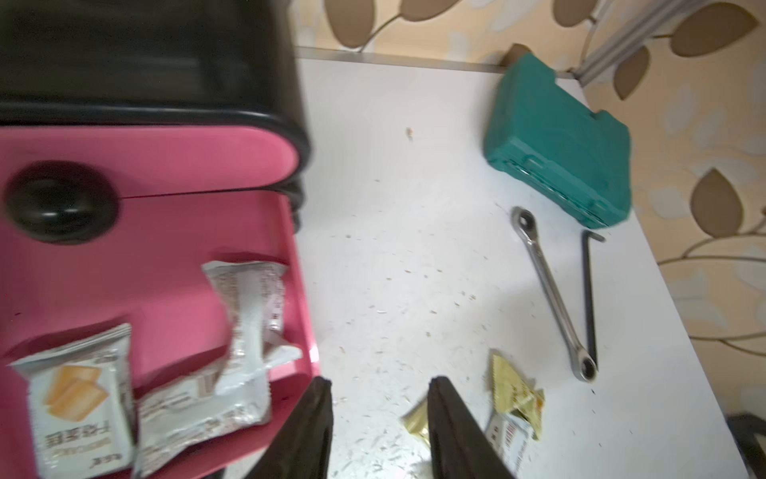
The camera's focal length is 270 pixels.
Give me the in-plane correction for aiming the gripper at the yellow packet near (522,401). Measure in centimetres.

right 15.0cm and down 18.6cm

Is the TCP nearer the orange biscuit near (83,394) or the wrench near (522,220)?

the orange biscuit

Tell me the along-axis distance from the gripper's tips to the yellow packet near (522,401). Measure in centimetres.

11.8cm

